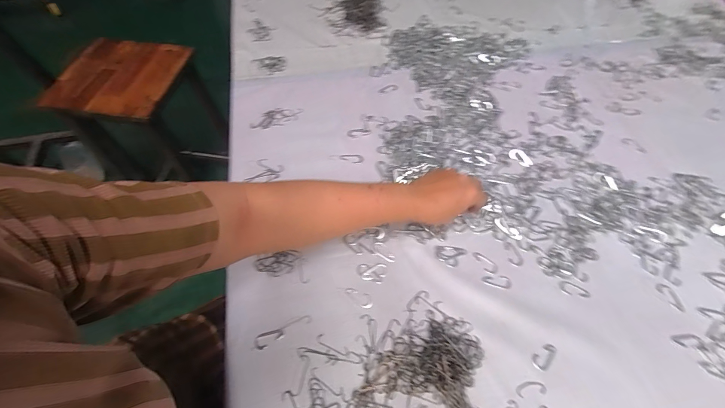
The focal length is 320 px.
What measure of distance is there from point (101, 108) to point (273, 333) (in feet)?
2.493

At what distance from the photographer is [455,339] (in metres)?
0.398

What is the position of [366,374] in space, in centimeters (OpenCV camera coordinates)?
(0.5, 20.4, 37.8)

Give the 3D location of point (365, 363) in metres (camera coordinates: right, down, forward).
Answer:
(0.003, 0.194, 0.384)

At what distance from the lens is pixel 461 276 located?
1.445 feet

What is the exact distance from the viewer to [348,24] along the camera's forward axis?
27.95 inches

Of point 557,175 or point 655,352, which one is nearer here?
point 655,352

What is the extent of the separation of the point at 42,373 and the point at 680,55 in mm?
1069

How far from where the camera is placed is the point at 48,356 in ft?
0.537

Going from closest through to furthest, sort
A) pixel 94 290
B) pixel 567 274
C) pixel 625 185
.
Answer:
pixel 94 290 → pixel 567 274 → pixel 625 185

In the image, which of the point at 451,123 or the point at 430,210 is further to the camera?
the point at 451,123

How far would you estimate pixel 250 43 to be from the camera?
0.674 metres

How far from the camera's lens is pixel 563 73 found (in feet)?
2.119

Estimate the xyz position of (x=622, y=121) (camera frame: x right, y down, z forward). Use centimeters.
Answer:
(48.1, -15.3, 58.7)

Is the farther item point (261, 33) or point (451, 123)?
point (261, 33)

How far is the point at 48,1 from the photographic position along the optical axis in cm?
179.6

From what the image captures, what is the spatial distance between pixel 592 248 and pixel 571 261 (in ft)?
0.134

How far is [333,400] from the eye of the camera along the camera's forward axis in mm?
364

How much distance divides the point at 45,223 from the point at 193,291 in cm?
45.8

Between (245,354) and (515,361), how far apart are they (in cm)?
32.9

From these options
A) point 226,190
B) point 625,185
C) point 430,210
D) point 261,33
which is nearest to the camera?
point 226,190

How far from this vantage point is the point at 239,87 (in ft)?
2.016

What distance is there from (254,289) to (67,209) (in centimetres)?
26.7
